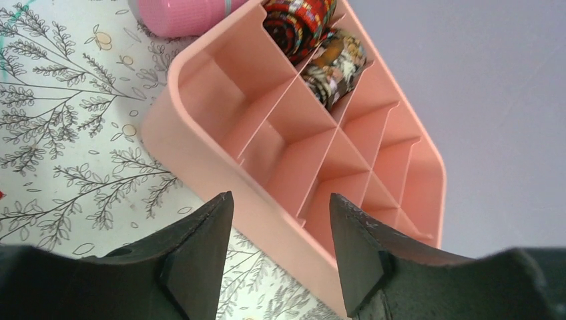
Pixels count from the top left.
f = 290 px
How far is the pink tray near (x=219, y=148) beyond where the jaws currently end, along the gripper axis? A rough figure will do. 0.02 meters.
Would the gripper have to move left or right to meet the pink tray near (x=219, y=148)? Left.
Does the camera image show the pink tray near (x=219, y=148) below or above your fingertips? Above.
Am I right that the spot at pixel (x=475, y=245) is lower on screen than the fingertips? Yes.
